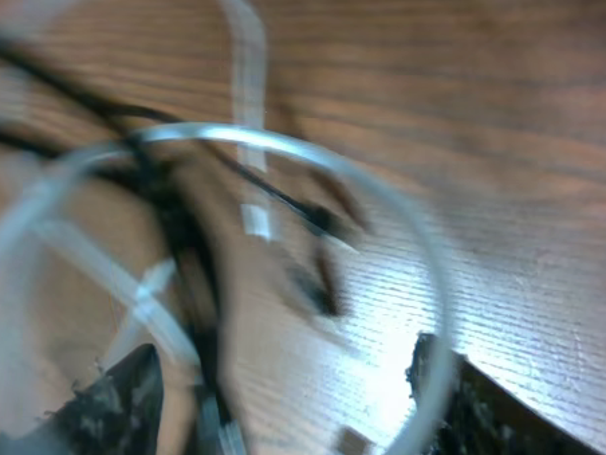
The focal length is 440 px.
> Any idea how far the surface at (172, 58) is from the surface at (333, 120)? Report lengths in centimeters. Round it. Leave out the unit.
13
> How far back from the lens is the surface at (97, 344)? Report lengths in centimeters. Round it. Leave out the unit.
39
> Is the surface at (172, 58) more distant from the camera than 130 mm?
Yep
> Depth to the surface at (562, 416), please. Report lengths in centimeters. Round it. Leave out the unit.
21
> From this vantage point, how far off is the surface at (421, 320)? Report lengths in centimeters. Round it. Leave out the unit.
24
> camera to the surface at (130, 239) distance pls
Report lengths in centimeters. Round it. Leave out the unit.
34
